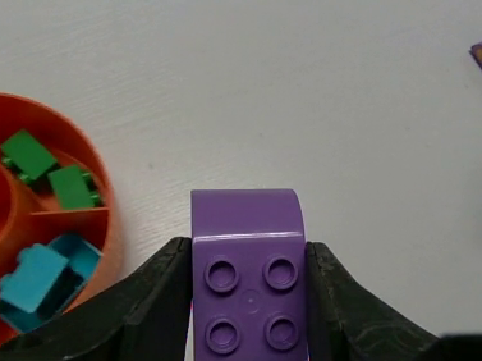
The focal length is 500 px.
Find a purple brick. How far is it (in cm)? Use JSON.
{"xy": [247, 231], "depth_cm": 14.0}
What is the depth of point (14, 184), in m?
0.249
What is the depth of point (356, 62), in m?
0.443
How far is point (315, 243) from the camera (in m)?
0.140
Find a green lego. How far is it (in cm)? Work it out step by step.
Position in the image: (28, 158)
Edge pixels: (7, 139), (44, 176)
Apparent size = √((44 − 7)² + (176 − 139)²) = 52 px
True size ≈ 3.2 cm
Distance from the camera = focal length × true size / apparent size = 500 × 3.2 / 52 = 30.8 cm
